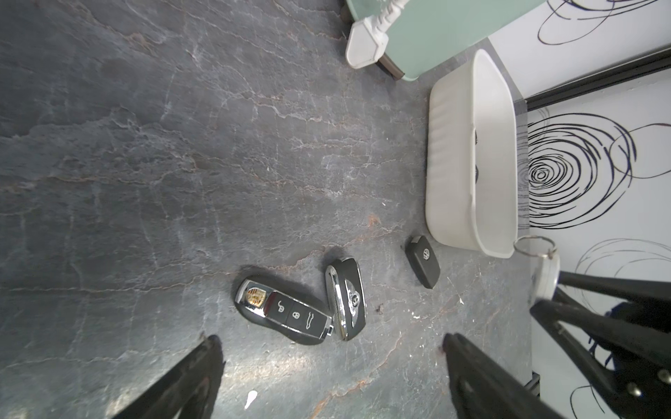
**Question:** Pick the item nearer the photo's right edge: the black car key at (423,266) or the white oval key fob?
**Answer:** the white oval key fob

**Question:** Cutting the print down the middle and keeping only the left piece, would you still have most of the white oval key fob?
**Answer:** no

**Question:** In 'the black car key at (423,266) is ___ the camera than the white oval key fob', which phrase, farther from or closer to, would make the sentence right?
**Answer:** farther from

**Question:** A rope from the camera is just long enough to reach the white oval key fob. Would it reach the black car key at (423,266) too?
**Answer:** no

